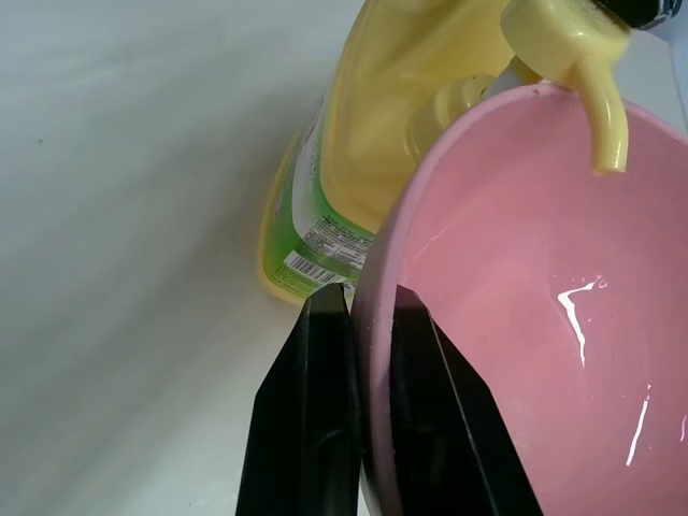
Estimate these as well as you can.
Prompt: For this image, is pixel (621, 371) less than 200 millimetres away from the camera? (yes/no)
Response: yes

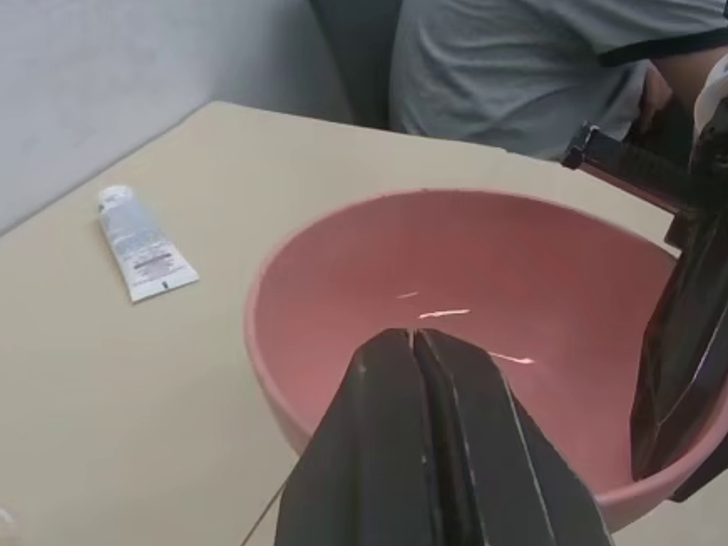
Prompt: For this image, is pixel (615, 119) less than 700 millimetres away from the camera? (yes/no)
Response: no

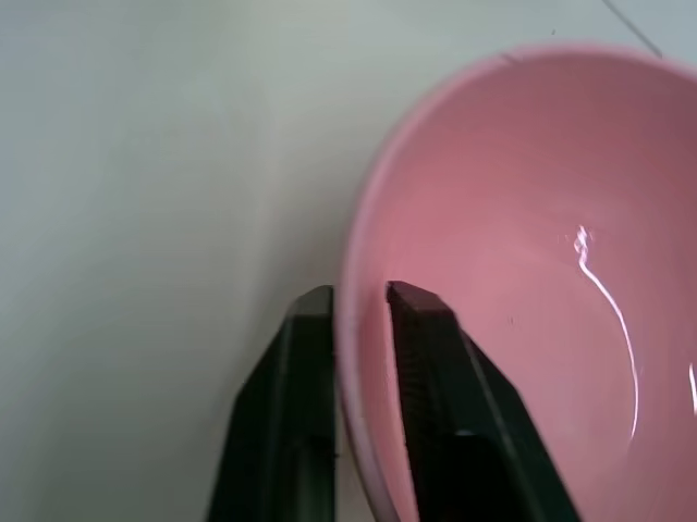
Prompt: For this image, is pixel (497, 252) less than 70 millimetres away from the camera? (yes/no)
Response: no

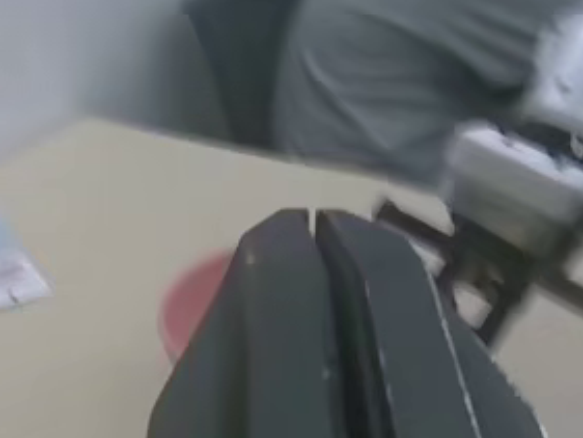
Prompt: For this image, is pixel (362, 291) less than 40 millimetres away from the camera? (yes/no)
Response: no

